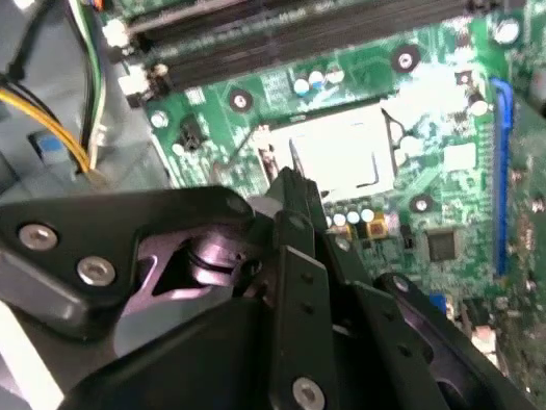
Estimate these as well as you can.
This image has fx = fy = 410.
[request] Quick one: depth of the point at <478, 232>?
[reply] around 22.0 cm
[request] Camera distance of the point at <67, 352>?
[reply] around 6.5 cm
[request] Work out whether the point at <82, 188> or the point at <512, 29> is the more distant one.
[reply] the point at <82, 188>
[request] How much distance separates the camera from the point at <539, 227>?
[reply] around 15.8 cm
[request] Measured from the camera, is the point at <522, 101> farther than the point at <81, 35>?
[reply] no
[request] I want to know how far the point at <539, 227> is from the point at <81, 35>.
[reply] around 20.8 cm
